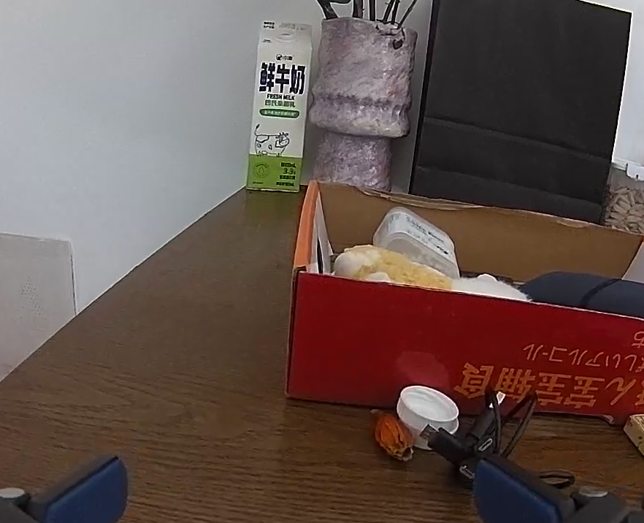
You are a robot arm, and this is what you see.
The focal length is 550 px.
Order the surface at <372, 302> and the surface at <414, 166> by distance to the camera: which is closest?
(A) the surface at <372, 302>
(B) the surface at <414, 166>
(A)
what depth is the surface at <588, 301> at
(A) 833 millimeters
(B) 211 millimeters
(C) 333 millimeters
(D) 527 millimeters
(C)
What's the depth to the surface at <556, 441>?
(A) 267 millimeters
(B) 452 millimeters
(A)
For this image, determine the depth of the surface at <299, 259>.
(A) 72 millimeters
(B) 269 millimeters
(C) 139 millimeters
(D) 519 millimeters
(B)
